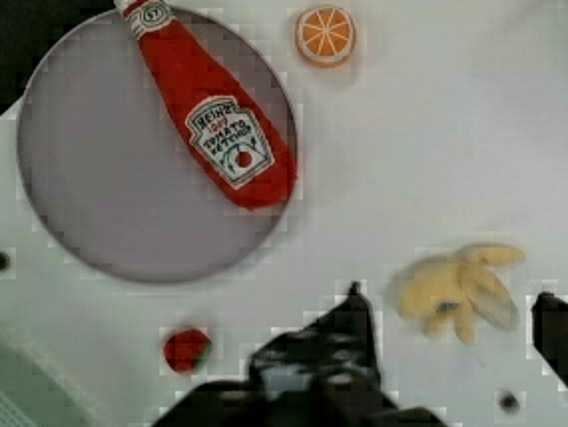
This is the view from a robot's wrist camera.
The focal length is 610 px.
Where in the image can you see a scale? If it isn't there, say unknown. unknown
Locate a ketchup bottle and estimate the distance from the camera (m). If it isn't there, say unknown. <208, 116>, 0.518 m
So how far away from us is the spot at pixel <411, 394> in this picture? Around 0.559 m
